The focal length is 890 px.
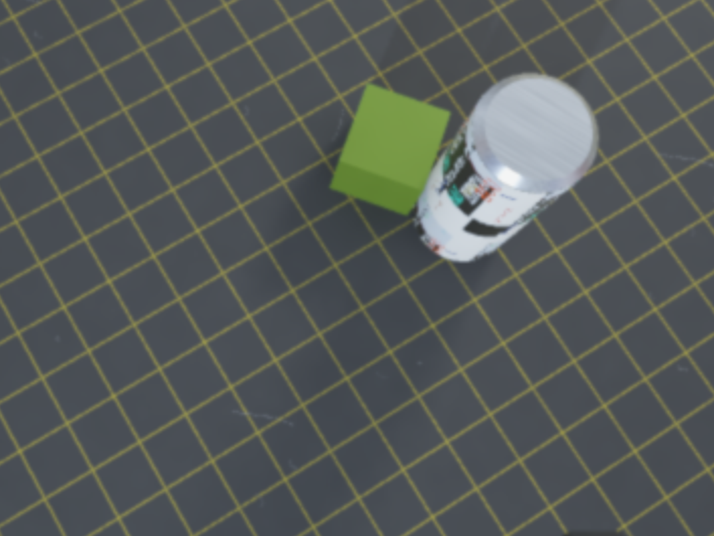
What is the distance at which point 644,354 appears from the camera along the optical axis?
1.656 feet

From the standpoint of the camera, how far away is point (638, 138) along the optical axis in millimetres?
533

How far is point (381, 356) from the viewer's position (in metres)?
0.48

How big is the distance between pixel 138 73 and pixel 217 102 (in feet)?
0.16

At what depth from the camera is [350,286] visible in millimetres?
491

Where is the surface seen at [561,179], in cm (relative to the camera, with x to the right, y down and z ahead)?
(8.3, -3.7, 37.5)

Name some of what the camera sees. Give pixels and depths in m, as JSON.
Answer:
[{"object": "cube", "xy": [389, 150], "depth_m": 0.462}, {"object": "can", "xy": [506, 166], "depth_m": 0.373}]

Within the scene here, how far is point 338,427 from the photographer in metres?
0.47

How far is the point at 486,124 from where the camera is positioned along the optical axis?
376 mm

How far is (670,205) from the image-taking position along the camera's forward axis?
0.53 metres

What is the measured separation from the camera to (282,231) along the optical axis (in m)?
0.49

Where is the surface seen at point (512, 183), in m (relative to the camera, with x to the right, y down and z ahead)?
(0.063, -0.035, 0.375)
